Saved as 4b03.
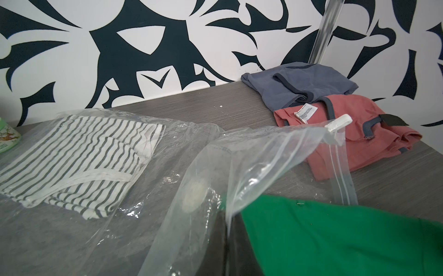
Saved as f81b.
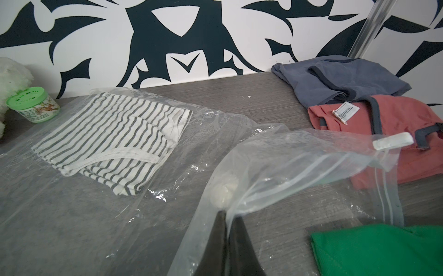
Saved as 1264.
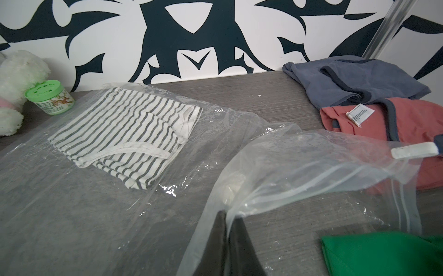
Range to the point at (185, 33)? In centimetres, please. 41.8 cm.
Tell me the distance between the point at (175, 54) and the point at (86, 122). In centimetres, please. 27.6 cm.
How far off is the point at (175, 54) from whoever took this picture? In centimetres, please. 44.6 cm.
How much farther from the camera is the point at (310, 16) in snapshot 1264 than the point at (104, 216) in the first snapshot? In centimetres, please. 19.7 cm.
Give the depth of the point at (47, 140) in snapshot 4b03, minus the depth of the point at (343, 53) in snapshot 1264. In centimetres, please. -19.5 cm.
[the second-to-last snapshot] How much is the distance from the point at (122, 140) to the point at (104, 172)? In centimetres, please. 6.8 cm.
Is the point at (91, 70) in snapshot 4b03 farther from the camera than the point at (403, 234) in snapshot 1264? Yes.
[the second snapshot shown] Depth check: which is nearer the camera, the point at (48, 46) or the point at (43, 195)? The point at (43, 195).
